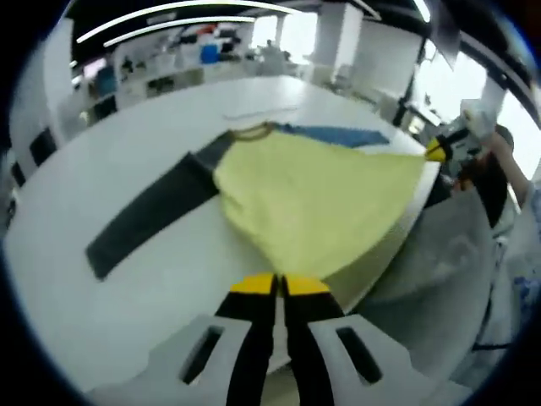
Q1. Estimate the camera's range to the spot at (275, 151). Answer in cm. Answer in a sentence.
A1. The spot at (275, 151) lies at roughly 41.9 cm from the camera.

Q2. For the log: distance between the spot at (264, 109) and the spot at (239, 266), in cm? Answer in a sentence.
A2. In the real scene, the spot at (264, 109) and the spot at (239, 266) are separated by 56.2 cm, point to point.

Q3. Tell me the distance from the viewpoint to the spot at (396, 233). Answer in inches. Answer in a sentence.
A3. The distance between the lens and the spot at (396, 233) is 11.6 in.

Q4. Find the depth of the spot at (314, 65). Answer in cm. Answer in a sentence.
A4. From the lens, the spot at (314, 65) is about 284.1 cm away.

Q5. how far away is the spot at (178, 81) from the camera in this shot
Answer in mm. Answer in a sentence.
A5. In camera coordinates, the spot at (178, 81) has a depth of 3330 mm.

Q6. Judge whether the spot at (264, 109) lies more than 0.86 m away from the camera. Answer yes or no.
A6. no

